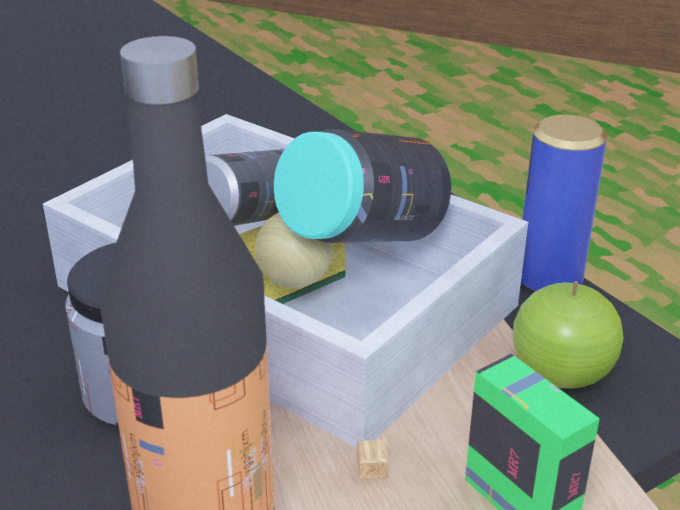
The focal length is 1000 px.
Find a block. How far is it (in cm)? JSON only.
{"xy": [372, 459], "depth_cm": 60.6}
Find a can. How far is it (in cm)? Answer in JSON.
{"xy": [561, 199], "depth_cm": 72.7}
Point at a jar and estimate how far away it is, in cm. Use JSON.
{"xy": [361, 187], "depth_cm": 64.8}
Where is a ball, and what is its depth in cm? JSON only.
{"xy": [290, 255], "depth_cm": 69.8}
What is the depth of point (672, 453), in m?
0.638
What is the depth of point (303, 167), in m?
0.666
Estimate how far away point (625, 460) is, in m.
0.629
